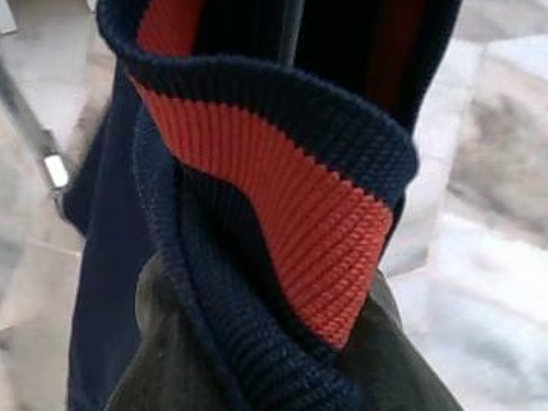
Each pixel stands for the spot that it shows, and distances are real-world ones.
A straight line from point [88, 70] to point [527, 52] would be 80.0 centimetres long.
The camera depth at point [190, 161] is 6.1 centimetres.
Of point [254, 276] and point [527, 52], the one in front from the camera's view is point [254, 276].
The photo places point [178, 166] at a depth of 6.5 centimetres.
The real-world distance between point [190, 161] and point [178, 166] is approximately 0.5 centimetres.
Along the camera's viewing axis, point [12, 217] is 94.6 centimetres out.
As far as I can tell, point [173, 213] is 6.6 centimetres from the camera.
